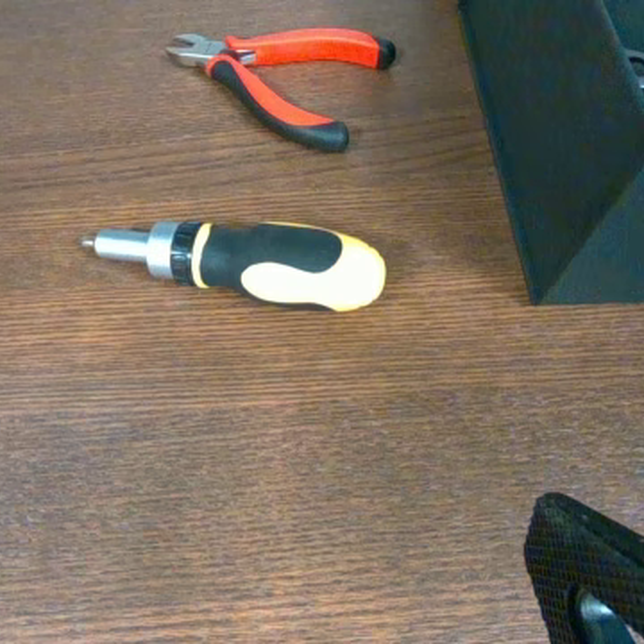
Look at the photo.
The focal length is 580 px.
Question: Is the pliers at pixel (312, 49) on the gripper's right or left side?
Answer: My answer: right.

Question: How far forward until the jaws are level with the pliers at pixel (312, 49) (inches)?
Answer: Around 9.5 in to go.

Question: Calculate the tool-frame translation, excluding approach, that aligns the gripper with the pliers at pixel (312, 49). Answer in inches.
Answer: You'd move 1.0 in right and 2.7 in up.

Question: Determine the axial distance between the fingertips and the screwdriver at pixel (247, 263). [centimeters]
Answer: Something like 12.0 cm.

